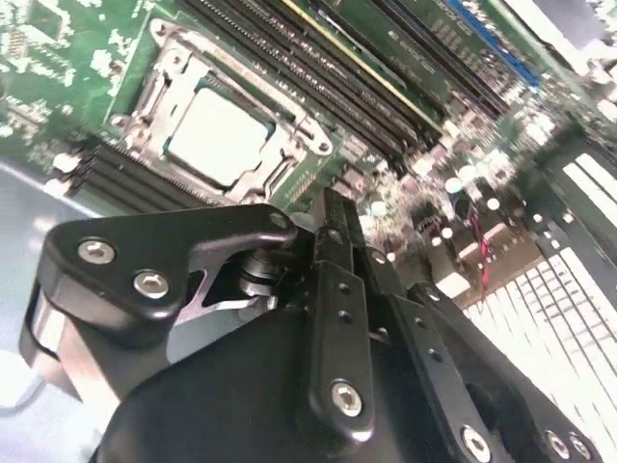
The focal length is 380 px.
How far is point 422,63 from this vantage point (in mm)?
175

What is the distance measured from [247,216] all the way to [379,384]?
55 millimetres

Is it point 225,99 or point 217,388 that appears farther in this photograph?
point 225,99

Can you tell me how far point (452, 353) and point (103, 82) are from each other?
201 mm

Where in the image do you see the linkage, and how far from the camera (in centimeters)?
[338, 280], 9.3 centimeters

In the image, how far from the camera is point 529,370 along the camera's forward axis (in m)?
0.17

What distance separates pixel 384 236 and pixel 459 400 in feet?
0.56

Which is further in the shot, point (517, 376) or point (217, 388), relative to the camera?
point (517, 376)

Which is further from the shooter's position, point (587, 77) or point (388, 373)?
point (587, 77)

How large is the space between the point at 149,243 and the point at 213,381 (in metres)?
0.03

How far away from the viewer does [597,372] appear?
0.489 ft

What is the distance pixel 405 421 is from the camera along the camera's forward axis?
7.0cm

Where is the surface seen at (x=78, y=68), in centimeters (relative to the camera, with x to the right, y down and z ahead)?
(-11.4, -8.0, 18.9)

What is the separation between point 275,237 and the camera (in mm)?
105

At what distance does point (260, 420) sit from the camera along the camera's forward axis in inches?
2.39

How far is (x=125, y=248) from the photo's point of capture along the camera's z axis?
7.5cm

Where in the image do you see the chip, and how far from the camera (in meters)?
[218, 132], 0.196 meters

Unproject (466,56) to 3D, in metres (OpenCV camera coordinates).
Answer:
(0.072, -0.079, 0.172)

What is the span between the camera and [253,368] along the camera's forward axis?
6.9cm
